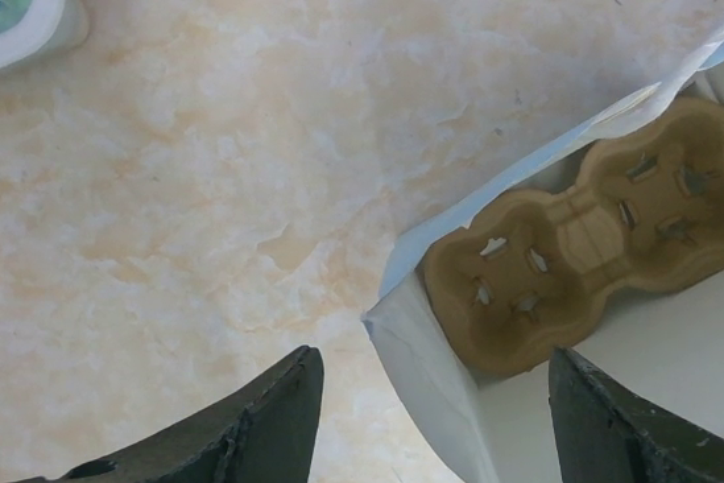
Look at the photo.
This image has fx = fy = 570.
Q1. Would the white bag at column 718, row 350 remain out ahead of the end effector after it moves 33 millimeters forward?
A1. Yes

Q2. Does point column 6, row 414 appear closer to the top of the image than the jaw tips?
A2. No.

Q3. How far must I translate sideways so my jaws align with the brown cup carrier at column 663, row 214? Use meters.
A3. Roughly 0.154 meters to the right for the brown cup carrier at column 663, row 214.

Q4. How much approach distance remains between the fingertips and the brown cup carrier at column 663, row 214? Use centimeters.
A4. Approximately 20.2 centimeters.

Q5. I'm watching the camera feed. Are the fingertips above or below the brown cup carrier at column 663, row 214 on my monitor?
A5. The fingertips appear below the brown cup carrier at column 663, row 214 in the picture.

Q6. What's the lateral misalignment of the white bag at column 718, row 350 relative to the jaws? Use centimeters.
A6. Roughly 12.9 centimeters to the right for the white bag at column 718, row 350.

